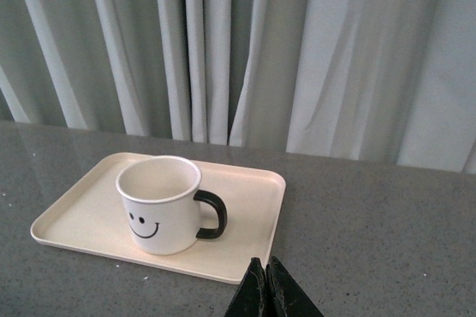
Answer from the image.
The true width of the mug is 3.5 inches.
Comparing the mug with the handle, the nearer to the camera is the handle.
